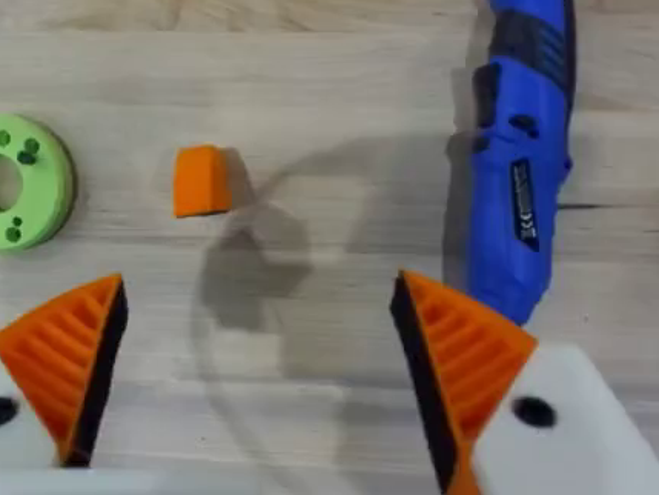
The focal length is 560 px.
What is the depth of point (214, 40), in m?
0.357
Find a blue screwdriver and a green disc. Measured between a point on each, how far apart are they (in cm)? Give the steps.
Blue screwdriver: pixel (523, 148), depth ≈ 30.9 cm
Green disc: pixel (0, 182), depth ≈ 37.6 cm
Gap across the image ≈ 31.7 cm
Depth gap = 37.6 − 30.9 = 6.7 cm
Straight-line distance = √(gap across the image² + depth gap²) = √(31.7² + 6.7²) = 32.4 cm
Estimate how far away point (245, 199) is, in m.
0.365
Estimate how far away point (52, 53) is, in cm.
36.6
